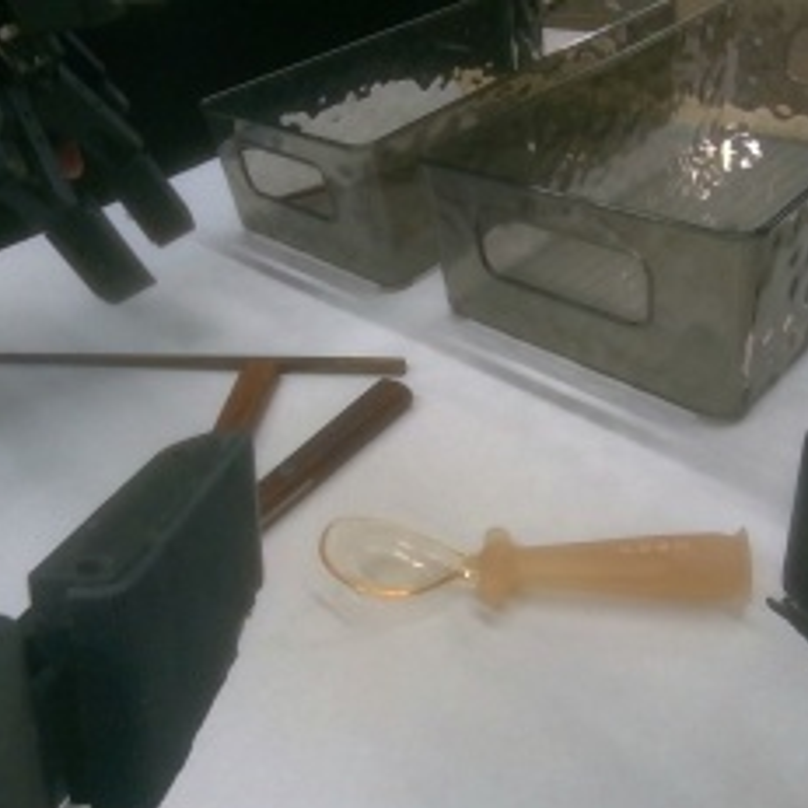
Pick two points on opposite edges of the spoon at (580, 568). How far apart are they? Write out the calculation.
Physical span ≈ 13.6 cm
Endpoints: (322, 558), (749, 575)
Span in the image = sqrt((749 - 322)^2 + (575 - 558)^2) = 427 px
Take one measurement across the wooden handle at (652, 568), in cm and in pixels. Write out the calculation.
Physical span ≈ 8.0 cm
Endpoints: (477, 568), (750, 568)
Span in the image = 750 - 477 = 273 px
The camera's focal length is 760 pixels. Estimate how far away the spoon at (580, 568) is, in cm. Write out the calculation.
Depth = focal length * physical span / span in the image = 760 * 13.6 / 427 = 24.2 cm
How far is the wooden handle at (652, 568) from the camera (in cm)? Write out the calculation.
Depth = focal length * physical span / span in the image = 760 * 8.0 / 273 = 22.3 cm
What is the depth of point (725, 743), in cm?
19.3
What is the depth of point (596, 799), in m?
0.187
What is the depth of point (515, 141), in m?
0.353
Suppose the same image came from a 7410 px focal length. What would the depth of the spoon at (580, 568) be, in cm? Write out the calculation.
Depth = focal length * physical span / span in the image = 7410 * 13.6 / 427 = 236.0 cm
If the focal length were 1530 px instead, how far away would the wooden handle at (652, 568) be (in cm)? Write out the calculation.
Depth = focal length * physical span / span in the image = 1530 * 8.0 / 273 = 44.8 cm
